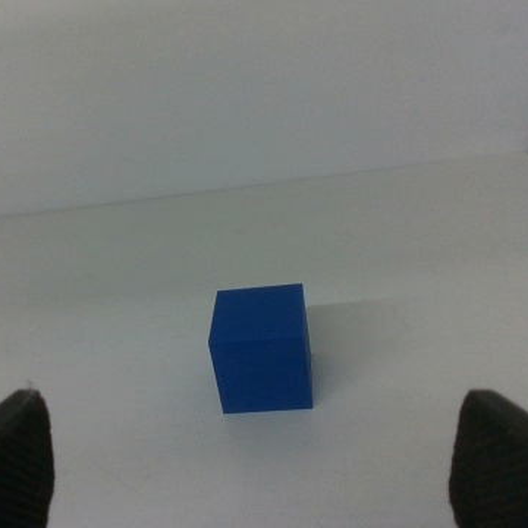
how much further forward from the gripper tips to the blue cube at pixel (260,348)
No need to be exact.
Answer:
20 cm.
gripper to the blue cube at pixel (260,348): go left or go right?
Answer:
Right.
